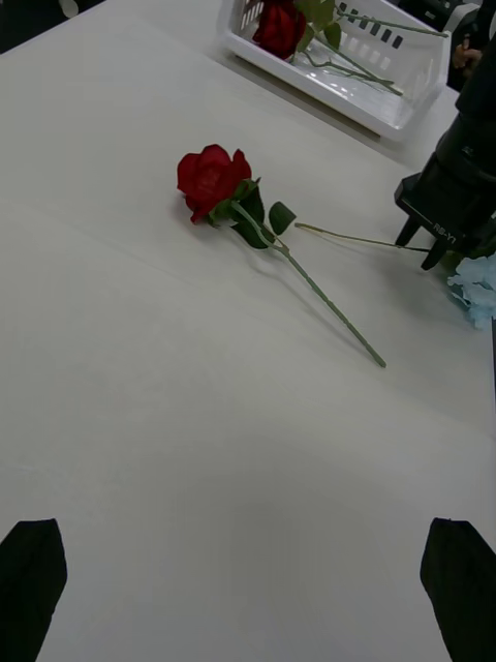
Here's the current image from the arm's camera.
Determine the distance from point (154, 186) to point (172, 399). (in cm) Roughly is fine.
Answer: around 26 centimetres
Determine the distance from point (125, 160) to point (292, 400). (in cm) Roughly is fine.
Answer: around 34 centimetres
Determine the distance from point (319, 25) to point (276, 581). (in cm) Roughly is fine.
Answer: around 86 centimetres
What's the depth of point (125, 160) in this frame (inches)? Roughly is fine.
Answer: around 19 inches
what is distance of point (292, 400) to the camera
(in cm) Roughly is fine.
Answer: around 39 centimetres
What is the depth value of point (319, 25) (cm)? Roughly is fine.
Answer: around 72 centimetres
